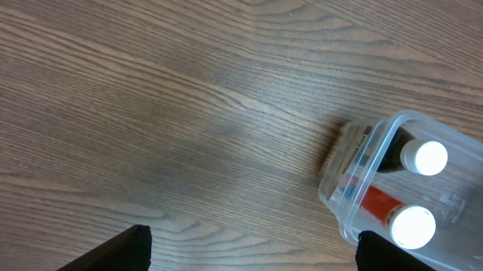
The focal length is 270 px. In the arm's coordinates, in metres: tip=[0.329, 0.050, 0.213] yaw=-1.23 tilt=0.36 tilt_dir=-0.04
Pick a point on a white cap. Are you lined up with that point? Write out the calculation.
White cap: pixel (424, 153)
Going straight down, the gripper lands at: (226, 152)
Offset right in the picture ≈ 0.159 m
Offset up in the picture ≈ 0.014 m
Picture right, in the arm's axes = (cos(yaw), sin(yaw)) = (cos(-1.23), sin(-1.23)) = (0.334, -0.942)
Picture up, in the arm's axes = (-sin(yaw), cos(yaw)) = (0.942, 0.334)
Move = offset right · picture right + offset up · picture up = 0.159 · (0.334, -0.942) + 0.014 · (0.942, 0.334) = (0.066, -0.145) m
Target = tip + move = (0.329, 0.050) + (0.066, -0.145) = (0.395, -0.095) m
Distance to move = √(0.066² + (-0.145)²) = 0.159 m
Lined up (within 0.02 m)? 0.159 ≥ 0.02, so no
